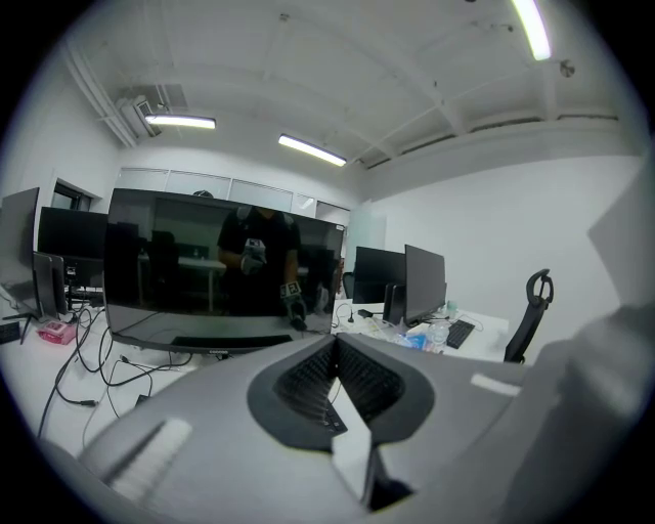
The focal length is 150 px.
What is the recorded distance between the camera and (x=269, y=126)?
7.658 ft

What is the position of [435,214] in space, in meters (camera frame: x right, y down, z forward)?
(1.635, -0.718, 2.072)

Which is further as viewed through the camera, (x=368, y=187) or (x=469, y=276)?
(x=368, y=187)

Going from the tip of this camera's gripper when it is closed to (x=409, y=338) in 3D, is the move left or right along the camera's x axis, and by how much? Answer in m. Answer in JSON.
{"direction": "right", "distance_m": 0.341}

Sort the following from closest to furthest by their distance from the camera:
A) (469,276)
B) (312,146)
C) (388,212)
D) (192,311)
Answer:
(192,311) < (469,276) < (312,146) < (388,212)

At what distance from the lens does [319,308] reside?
0.424 metres

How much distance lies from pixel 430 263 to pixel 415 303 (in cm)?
29.3

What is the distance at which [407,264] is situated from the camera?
0.663 metres

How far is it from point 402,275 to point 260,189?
8.816 feet

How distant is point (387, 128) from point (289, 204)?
2.314m

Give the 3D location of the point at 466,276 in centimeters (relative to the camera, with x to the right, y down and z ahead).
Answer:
(177.6, 21.4, 162.4)

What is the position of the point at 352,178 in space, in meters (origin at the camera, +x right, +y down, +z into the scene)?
(0.536, -1.969, 3.420)

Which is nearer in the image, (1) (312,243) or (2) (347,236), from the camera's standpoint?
(1) (312,243)

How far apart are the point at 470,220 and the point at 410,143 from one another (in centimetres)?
196.7

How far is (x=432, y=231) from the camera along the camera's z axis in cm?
211.0

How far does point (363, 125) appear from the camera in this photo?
220.1 cm

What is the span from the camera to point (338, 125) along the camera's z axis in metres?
2.111

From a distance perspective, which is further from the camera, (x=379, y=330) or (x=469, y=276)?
(x=469, y=276)

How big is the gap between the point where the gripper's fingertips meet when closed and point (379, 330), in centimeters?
78.8

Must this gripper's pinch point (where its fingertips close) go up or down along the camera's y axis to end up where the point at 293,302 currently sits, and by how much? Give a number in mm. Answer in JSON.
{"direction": "down", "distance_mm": 55}

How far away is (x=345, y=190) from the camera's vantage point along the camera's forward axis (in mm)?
3360

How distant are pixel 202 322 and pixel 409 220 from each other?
289.2 centimetres

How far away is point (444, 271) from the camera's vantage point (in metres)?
0.990

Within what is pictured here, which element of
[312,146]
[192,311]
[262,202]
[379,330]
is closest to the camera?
[192,311]

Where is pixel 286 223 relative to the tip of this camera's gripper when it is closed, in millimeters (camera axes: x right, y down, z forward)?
(-114, -142, 246)

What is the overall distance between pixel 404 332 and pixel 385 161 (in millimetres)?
3637

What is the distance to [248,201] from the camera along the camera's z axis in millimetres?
2437
